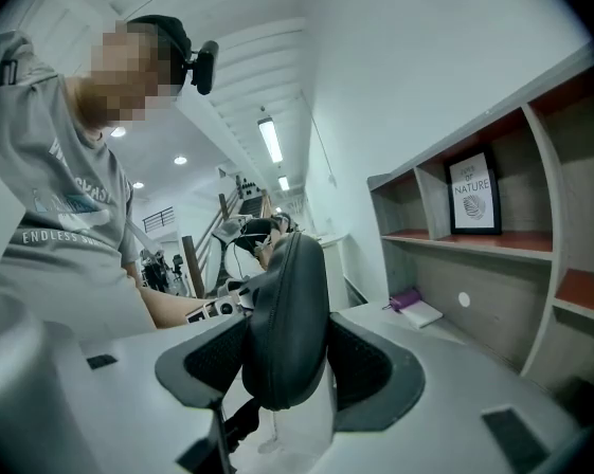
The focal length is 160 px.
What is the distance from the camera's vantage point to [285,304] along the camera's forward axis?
0.290 ft

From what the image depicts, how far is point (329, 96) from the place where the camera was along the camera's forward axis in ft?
3.27

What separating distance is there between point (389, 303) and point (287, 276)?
2.671ft

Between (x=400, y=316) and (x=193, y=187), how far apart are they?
192.94 inches

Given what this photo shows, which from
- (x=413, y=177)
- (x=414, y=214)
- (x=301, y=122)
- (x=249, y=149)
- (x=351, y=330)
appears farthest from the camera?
(x=249, y=149)

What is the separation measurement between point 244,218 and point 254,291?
0.726 ft

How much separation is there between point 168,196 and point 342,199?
479.6 centimetres

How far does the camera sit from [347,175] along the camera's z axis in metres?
1.24

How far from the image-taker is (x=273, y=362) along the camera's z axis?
7.4 centimetres

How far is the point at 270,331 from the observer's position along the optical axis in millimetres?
81

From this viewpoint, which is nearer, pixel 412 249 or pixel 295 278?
pixel 295 278

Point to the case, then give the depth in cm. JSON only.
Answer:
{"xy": [288, 314], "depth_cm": 8.6}

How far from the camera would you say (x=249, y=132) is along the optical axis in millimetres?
2234

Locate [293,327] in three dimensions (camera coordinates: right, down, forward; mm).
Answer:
(-1, 52, 85)

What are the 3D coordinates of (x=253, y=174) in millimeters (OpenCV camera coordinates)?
(-966, -1424, 3378)

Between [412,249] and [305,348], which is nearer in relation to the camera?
[305,348]

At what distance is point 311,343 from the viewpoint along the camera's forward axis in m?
0.09

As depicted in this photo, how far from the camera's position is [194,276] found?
2.67 metres
